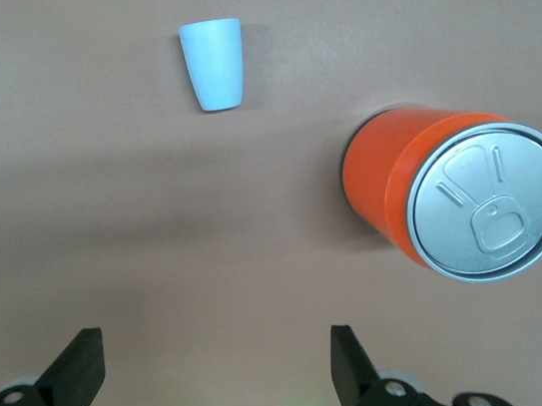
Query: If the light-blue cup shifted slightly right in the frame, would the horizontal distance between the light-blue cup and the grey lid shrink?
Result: Yes.
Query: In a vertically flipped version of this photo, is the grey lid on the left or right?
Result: Right.
